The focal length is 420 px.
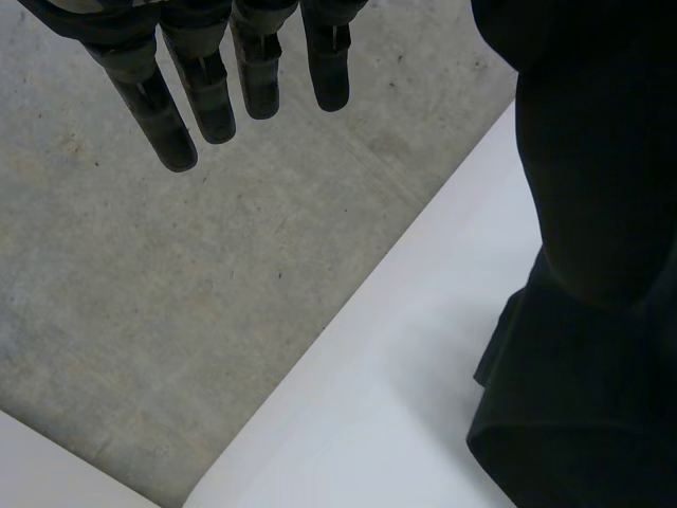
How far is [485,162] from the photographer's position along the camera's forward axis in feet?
1.73

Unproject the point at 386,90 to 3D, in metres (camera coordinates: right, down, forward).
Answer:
(0.067, -0.238, 0.589)

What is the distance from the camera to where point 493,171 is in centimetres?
47.9

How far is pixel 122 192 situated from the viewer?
1.773 feet

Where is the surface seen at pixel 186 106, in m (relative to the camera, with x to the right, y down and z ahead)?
(-0.201, -0.199, 0.542)

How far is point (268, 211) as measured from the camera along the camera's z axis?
1.892ft

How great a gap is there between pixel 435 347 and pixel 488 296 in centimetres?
5.8

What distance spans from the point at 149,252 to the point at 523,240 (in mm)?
460

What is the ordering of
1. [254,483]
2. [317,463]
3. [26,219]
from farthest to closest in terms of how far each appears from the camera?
[26,219], [254,483], [317,463]

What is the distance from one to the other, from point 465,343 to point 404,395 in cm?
6.4

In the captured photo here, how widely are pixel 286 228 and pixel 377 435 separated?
339 millimetres

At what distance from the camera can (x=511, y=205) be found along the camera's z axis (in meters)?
0.38

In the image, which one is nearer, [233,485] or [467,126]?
[233,485]

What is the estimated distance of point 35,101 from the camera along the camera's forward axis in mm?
512

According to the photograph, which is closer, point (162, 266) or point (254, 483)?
point (254, 483)

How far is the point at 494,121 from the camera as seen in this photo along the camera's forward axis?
24.47 inches

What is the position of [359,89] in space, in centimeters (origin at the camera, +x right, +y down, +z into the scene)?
(2.7, -23.6, 58.2)

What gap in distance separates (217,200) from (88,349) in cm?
26.5

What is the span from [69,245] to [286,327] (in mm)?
305

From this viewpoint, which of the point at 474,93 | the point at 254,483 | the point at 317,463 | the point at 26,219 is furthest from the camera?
the point at 474,93

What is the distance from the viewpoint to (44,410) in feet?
1.81

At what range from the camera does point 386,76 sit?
0.59m

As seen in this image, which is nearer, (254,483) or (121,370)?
(254,483)
